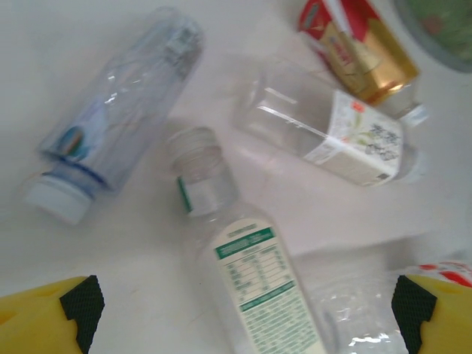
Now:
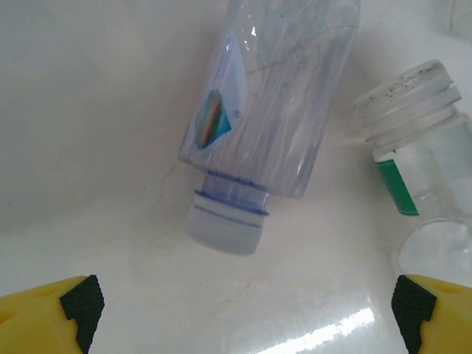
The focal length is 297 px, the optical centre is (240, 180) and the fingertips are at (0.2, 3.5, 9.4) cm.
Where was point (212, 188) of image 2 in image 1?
[59, 171]
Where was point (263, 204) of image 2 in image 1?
[93, 191]
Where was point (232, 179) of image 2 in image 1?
[76, 166]
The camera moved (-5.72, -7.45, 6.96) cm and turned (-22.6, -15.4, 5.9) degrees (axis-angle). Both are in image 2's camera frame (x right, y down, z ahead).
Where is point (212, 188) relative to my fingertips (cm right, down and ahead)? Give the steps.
In image 1: (59, 171)
Lens distortion: small
Without the rotation = (59, 171) rotated by (22.6, 15.4, -5.9) degrees = (140, 69)
Shift in y = 69 - 188 = -119 px
Pixels from centre = 69 - 180 = -111 px
Depth = (focal length · move down - pixels from centre · move ahead) / shift = (297 · (-7.45) - (-111) · 6.96) / (-119) = (-2212.65 - (-772.56)) / (-119) = -1440.09 / (-119) = 12.1 cm
Right of the camera = (x - centre x) · depth / focal length = (212 - 240) · 12.1 / 297 = -1.1 cm
Down from the camera = (y - centre y) · depth / focal length = (188 - 180) · 12.1 / 297 = 0.3 cm
Offset = (right, down, depth) - fingertips = (-1.1, 0.3, 12.1) - (0.2, 3.5, 9.4) = (-1.3, -3.2, 2.7) cm
Is that point where the fingertips would close? no
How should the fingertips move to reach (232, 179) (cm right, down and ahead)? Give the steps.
In image 1: (76, 166)
Lens distortion: small
Without the rotation = (76, 166) rotated by (22.6, 15.4, -5.9) degrees = (153, 61)
Shift in y = 61 - 179 = -118 px
Pixels from centre = 61 - 180 = -119 px
Depth = (focal length · move down - pixels from centre · move ahead) / shift = (297 · (-7.45) - (-119) · 6.96) / (-118) = (-2212.65 - (-828.24)) / (-118) = -1384.41 / (-118) = 11.7 cm
Right of the camera = (x - centre x) · depth / focal length = (232 - 240) · 11.7 / 297 = -0.3 cm
Down from the camera = (y - centre y) · depth / focal length = (179 - 180) · 11.7 / 297 = 0.0 cm
Offset = (right, down, depth) - fingertips = (-0.3, 0.0, 11.7) - (0.2, 3.5, 9.4) = (-0.5, -3.5, 2.3) cm
Is that point where the fingertips would close? no
